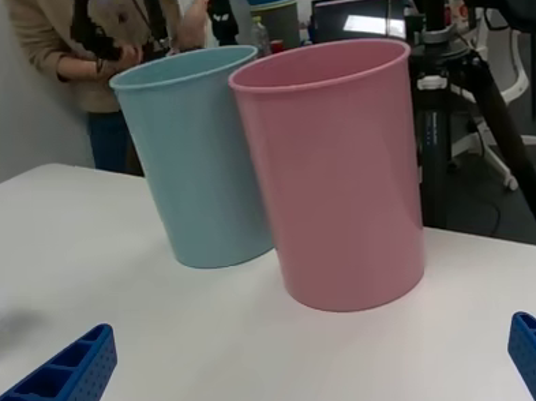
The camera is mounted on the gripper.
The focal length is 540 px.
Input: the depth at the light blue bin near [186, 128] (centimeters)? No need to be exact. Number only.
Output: 54
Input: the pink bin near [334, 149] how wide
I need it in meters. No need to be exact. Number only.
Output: 0.14
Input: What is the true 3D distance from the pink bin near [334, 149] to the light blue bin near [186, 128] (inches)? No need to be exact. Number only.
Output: 7
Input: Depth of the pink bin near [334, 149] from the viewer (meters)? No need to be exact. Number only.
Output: 0.44
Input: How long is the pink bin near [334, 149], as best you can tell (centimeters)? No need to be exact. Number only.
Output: 27
